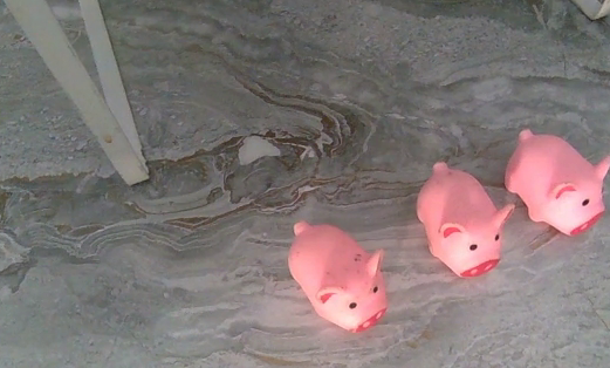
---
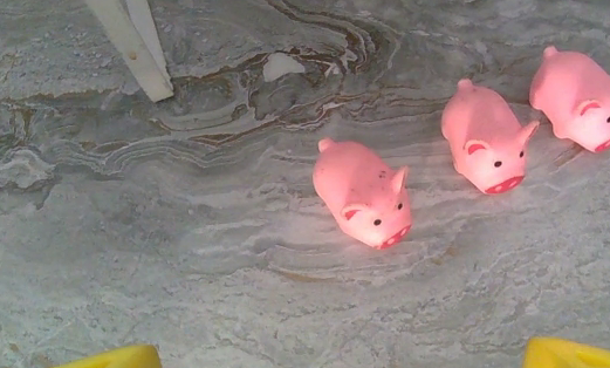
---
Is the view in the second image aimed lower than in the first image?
yes

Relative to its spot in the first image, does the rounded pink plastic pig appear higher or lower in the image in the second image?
higher

